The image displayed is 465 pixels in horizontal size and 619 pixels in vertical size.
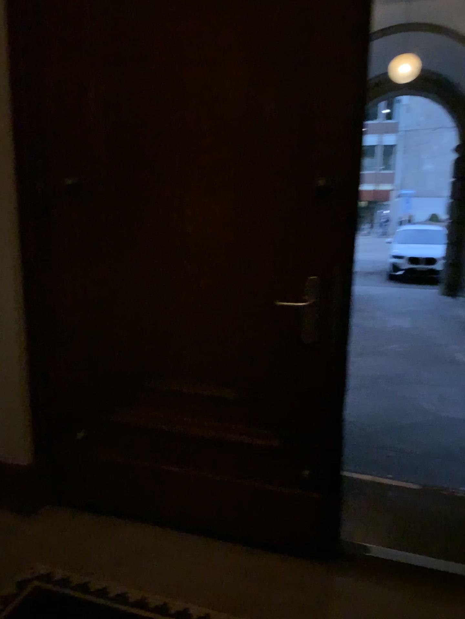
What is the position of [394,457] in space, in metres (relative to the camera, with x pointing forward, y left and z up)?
(4.37, -1.39, -1.32)

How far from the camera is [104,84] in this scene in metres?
1.96

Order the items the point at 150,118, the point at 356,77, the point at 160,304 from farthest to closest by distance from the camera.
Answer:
the point at 160,304 > the point at 150,118 > the point at 356,77

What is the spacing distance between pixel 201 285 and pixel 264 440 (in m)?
0.66

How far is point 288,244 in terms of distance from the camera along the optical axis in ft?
6.05

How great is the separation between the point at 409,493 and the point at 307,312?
1191 mm

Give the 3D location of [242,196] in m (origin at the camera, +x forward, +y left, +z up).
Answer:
(1.88, -0.04, 0.39)

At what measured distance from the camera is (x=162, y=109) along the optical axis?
1.92 metres

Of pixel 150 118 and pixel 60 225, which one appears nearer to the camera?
pixel 150 118

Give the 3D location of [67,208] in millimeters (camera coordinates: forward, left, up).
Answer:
(2117, 676, 392)

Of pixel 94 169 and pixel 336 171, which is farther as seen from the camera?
pixel 94 169

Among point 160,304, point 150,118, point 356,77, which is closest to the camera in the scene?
point 356,77

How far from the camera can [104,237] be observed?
209 centimetres

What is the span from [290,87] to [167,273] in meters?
0.82

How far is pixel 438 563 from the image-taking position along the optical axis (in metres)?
1.94

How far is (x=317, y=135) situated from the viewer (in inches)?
68.3

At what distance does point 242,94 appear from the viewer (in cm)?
181

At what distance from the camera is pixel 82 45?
196 cm

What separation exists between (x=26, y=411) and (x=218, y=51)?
1.69m

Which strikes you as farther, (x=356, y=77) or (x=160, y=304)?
(x=160, y=304)

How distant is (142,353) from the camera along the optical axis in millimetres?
2133

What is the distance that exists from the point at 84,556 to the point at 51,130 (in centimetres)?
170

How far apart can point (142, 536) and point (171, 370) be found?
2.32ft
